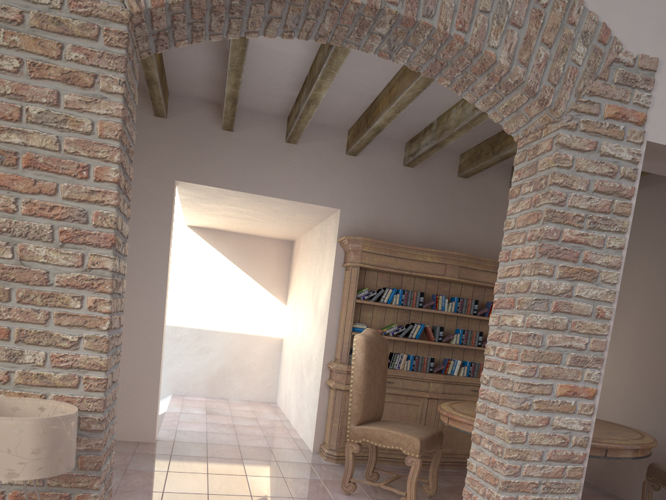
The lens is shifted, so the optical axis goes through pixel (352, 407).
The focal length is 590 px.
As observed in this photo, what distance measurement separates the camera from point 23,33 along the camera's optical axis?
6.66 ft

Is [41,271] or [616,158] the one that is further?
[616,158]

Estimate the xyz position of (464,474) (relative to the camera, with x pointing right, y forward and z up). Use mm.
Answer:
(1026, 5448, -621)

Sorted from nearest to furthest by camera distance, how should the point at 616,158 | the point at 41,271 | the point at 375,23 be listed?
the point at 41,271 < the point at 375,23 < the point at 616,158

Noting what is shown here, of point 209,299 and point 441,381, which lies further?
point 209,299

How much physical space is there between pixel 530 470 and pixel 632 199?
134 cm

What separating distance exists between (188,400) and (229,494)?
153 inches

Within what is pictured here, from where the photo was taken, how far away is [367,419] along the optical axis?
4361 millimetres

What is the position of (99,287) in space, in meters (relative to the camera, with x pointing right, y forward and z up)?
(-0.96, 2.22, 0.45)

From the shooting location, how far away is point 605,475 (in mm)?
5527

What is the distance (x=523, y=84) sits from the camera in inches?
98.9

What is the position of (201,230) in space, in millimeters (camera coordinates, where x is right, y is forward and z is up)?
(-1986, 7753, 2332)

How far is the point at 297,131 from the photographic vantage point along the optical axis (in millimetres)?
4718

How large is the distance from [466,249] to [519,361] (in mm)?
3155

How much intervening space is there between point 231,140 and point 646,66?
337 centimetres

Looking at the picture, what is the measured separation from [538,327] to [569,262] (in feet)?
1.08

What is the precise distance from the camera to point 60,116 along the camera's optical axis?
6.89ft

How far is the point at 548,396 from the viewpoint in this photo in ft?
9.12

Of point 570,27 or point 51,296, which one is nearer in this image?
point 51,296

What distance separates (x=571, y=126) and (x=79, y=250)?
6.91ft

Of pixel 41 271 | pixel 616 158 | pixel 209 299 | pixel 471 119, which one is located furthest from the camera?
pixel 209 299

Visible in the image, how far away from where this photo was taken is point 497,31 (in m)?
2.42

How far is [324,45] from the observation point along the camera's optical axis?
3467mm
